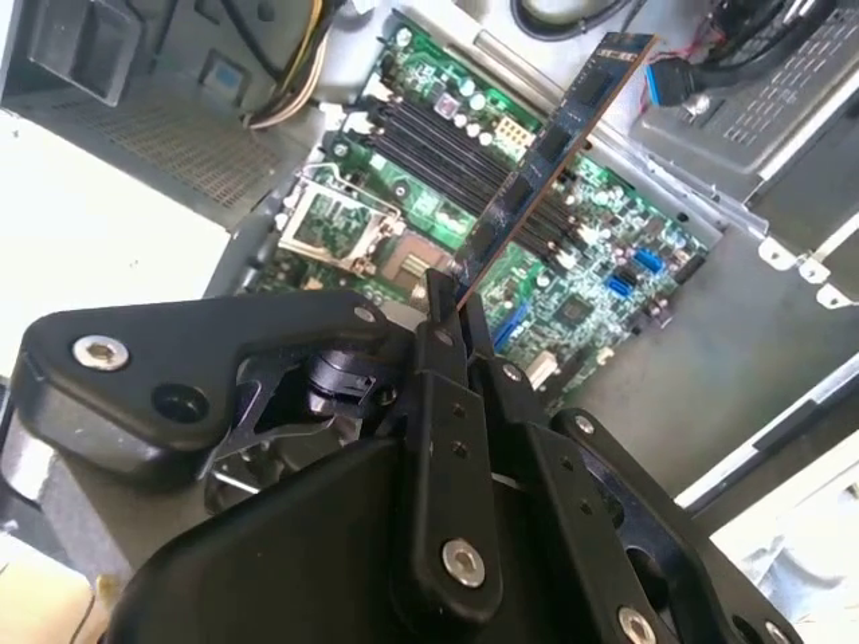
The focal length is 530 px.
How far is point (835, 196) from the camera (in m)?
0.206
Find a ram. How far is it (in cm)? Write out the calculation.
Position in the image: (548, 160)
Opposite edges: (456, 275), (634, 34)
Size in pixels = sqrt((634 - 456)^2 + (275 - 34)^2) = 300 px
Physical size ≈ 7.7 cm
Distance from the camera = focal length * physical size / size in pixels = 530 * 7.7 / 300 = 13.6 cm
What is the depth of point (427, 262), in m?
0.357
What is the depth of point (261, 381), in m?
0.092
